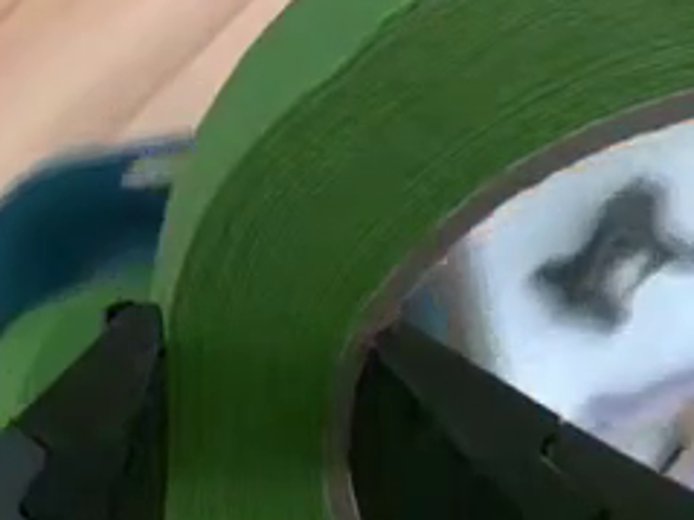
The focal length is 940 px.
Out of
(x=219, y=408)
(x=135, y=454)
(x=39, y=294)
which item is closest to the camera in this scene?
(x=135, y=454)

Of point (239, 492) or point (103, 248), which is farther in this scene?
point (103, 248)

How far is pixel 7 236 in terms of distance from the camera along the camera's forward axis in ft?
0.91

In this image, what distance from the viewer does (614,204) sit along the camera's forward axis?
378 millimetres

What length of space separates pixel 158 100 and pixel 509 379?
171 millimetres

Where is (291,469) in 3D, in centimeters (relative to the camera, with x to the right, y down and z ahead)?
(-0.6, 2.1, 9.9)

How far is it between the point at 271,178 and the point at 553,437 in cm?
3.2

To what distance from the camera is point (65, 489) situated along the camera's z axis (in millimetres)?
63

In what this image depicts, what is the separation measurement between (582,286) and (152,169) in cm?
17.2

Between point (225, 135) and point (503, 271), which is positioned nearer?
point (225, 135)

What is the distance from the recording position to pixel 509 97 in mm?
85

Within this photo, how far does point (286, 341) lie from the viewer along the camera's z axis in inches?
3.66

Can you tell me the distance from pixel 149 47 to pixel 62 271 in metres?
0.12

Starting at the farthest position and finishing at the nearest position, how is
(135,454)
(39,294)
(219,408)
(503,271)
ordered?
(503,271), (39,294), (219,408), (135,454)

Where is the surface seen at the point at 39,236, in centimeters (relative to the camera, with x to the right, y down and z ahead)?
(-9.8, -0.7, 28.9)

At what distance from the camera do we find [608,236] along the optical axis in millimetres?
376

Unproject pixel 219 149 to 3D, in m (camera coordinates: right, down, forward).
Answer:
(-0.012, -0.011, 0.090)

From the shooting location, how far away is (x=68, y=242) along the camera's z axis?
0.975ft

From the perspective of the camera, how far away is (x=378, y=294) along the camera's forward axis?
0.303 feet

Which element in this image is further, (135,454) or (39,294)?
(39,294)

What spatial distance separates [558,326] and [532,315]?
0.01 meters

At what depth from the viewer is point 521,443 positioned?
0.08 m
